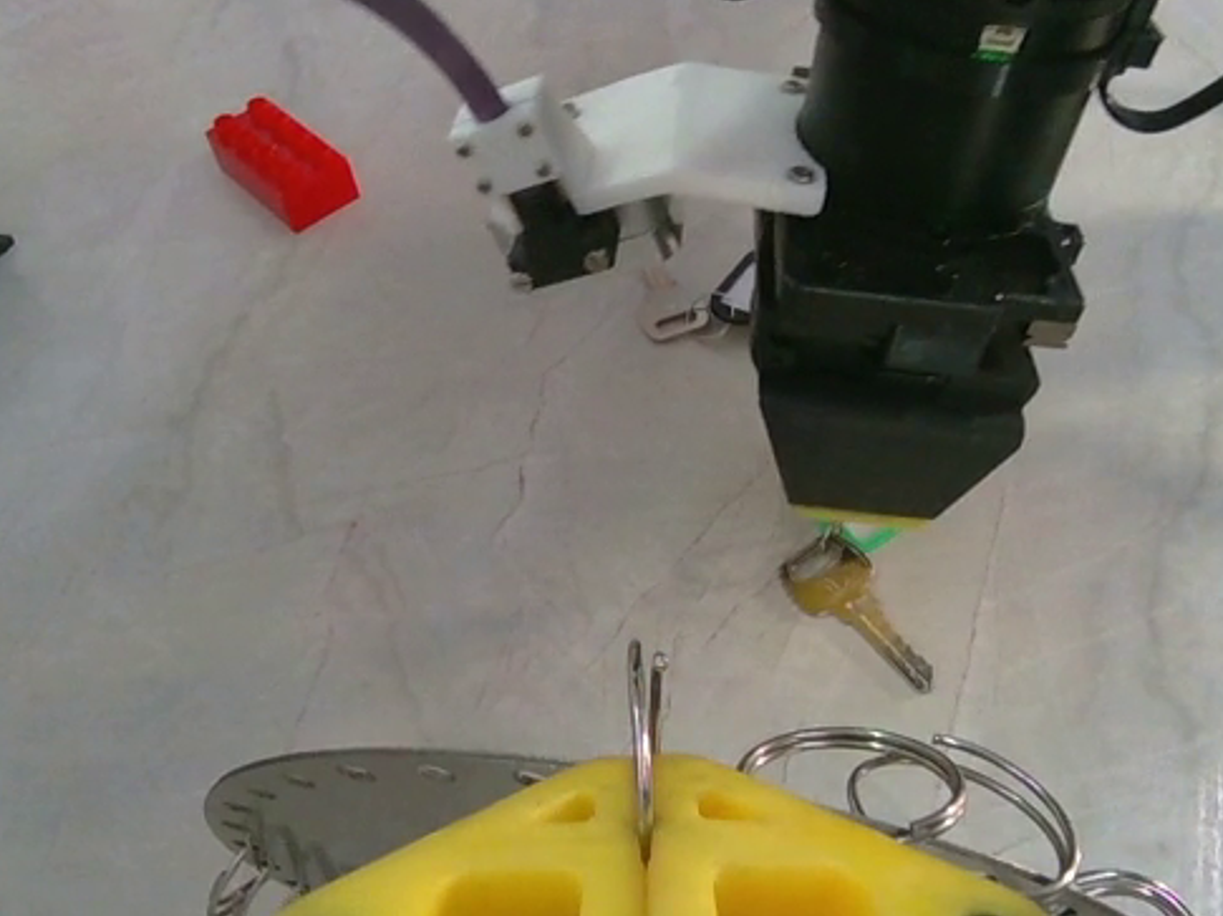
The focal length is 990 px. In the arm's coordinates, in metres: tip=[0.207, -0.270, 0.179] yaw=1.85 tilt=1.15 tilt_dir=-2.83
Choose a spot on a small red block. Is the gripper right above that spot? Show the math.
Small red block: at (281, 162)
Spot straight below the gripper: below the image
Error right in the image ≈ -0.150 m
Error up in the image ≈ 0.303 m
Image right, in the arm's axes = (cos(yaw), sin(yaw)) = (cos(1.85), sin(1.85)) = (-0.276, 0.961)
Image up, in the arm's axes = (-sin(yaw), cos(yaw)) = (-0.961, -0.276)
Move = error right × image right + error up × image up = -0.150 × (-0.276, 0.961) + 0.303 × (-0.961, -0.276) = (-0.250, -0.228) m
Goal = tip + move = (0.207, -0.270) + (-0.250, -0.228) = (-0.043, -0.498) m
Distance to move = √((-0.250)² + (-0.228)²) = 0.338 m
Lined up (within 0.02 m)? 0.338 ≥ 0.02, so no
